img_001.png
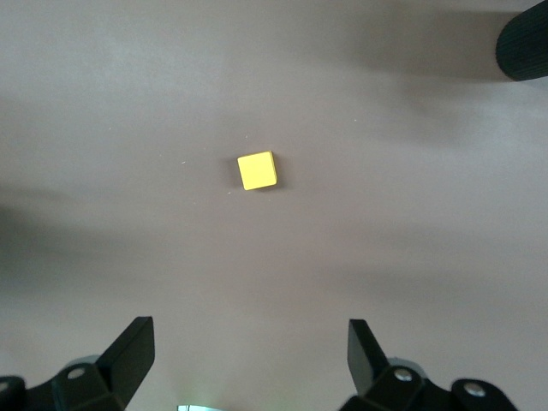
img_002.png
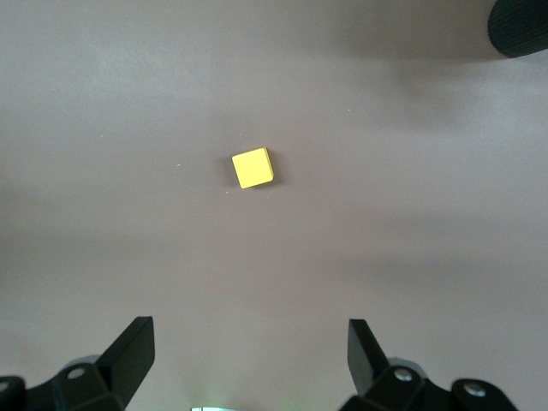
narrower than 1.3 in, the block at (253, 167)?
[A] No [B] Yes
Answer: A
